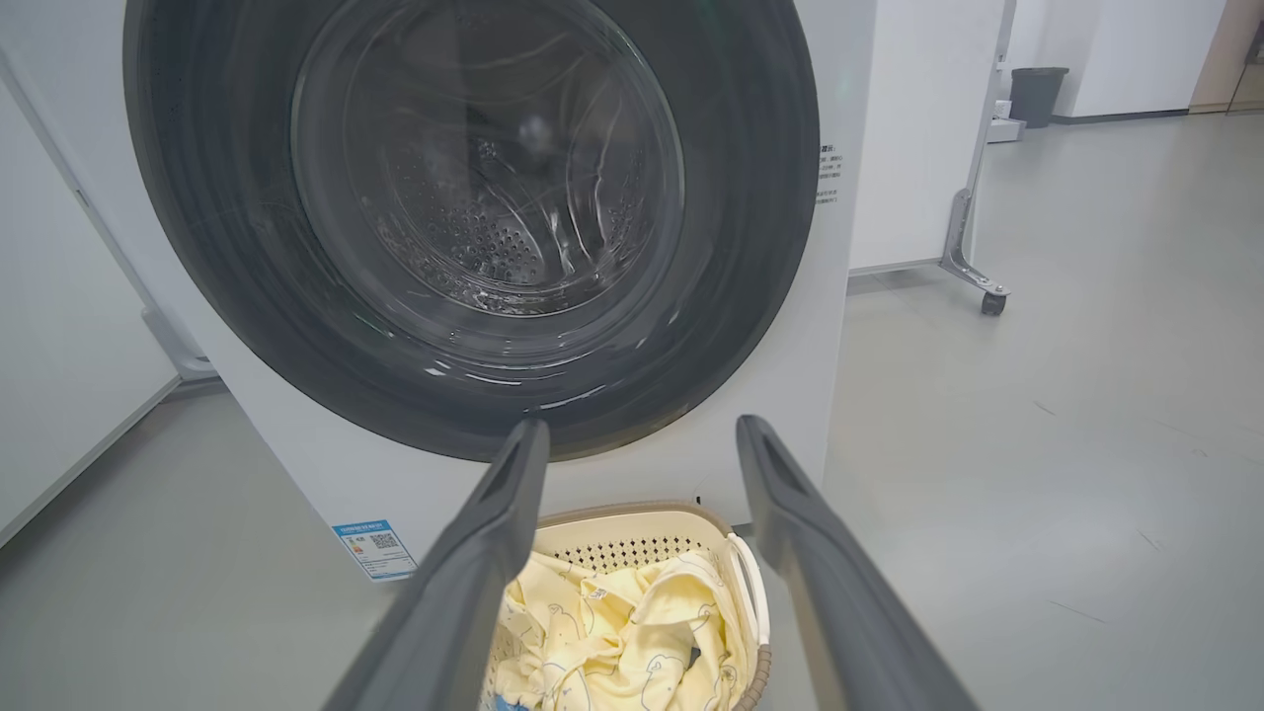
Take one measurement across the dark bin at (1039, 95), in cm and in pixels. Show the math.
Real size ≈ 29.6 cm
Edge pixels: (1039, 68), (1039, 126)
Size in pixels = 126 - 68 = 58 px
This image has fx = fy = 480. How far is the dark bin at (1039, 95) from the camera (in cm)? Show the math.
Depth = focal length × real size / size in pixels = 480 × 29.6 / 58 = 245.0 cm
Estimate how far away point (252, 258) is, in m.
0.376
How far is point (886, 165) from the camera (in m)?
1.020
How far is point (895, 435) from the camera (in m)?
0.782
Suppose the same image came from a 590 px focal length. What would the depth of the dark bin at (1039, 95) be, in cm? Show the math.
Depth = focal length × real size / size in pixels = 590 × 29.6 / 58 = 301.1 cm
